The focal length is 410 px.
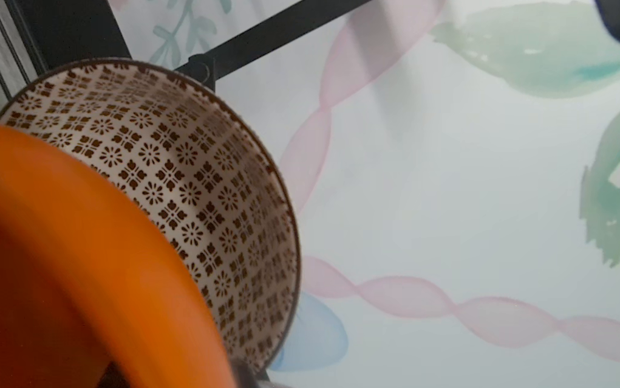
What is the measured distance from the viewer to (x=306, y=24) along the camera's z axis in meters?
0.165

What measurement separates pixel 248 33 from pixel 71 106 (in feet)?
0.253

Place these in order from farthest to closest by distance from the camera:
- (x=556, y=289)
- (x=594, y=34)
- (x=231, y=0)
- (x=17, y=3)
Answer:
(x=556, y=289) > (x=594, y=34) > (x=231, y=0) > (x=17, y=3)

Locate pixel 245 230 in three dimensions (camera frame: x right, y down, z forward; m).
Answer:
(-0.027, 0.014, 0.162)

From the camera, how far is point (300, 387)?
315mm

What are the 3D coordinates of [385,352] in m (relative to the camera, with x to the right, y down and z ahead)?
(0.043, 0.096, 0.309)

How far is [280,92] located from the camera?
0.255m

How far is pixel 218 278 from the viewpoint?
171mm

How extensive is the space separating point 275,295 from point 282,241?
18 mm

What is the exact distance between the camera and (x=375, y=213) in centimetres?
28.1

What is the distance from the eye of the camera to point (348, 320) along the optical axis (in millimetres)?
302

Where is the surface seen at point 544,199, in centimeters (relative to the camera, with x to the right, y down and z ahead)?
(12.2, 0.0, 28.3)

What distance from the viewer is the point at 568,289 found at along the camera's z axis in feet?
0.981

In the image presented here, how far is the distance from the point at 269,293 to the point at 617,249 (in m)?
0.230

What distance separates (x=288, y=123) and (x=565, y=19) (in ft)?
0.479

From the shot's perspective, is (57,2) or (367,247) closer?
(57,2)

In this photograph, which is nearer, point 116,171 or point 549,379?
point 116,171

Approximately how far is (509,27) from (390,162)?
8.8cm

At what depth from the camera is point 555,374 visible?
0.315 m

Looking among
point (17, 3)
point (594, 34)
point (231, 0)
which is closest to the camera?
point (17, 3)

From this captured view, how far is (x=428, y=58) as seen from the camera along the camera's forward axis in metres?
0.255

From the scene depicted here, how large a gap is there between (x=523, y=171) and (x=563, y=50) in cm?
6.2
